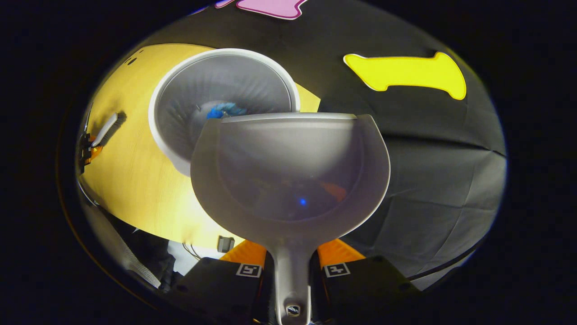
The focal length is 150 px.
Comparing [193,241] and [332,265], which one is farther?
[193,241]

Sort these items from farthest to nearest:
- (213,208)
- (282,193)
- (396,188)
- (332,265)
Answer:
1. (396,188)
2. (282,193)
3. (213,208)
4. (332,265)

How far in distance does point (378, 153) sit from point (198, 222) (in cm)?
47.8

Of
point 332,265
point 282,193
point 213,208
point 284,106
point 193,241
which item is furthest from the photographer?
point 193,241

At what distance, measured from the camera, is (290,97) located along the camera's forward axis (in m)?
0.219

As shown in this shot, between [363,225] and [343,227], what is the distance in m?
0.687

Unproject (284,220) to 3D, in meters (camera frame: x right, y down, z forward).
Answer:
(-0.005, 0.067, 0.145)

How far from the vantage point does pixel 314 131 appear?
0.165m

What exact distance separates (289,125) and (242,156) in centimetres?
7.0

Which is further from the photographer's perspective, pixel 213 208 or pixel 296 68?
pixel 296 68

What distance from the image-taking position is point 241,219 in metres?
0.129

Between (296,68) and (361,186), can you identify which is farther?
(296,68)

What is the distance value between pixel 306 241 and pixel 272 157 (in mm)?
109

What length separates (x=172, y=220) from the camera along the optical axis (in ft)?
0.964

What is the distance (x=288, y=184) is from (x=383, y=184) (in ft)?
0.342

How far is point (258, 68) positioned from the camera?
0.190 m

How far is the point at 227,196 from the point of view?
0.478 feet

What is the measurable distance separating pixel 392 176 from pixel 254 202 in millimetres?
652

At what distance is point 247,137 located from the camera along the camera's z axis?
167 millimetres

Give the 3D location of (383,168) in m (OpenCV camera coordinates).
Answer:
(0.098, 0.002, 0.126)

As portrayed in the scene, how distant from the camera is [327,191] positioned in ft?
0.516

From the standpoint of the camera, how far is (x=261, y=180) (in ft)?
0.542

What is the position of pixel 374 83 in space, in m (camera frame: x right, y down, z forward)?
(0.217, -0.238, 0.259)
